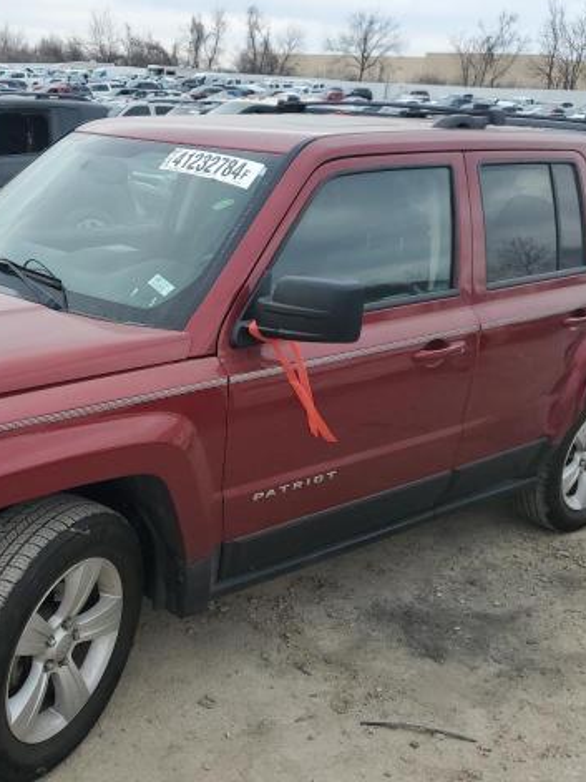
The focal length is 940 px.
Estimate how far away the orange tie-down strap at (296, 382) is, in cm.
293.6
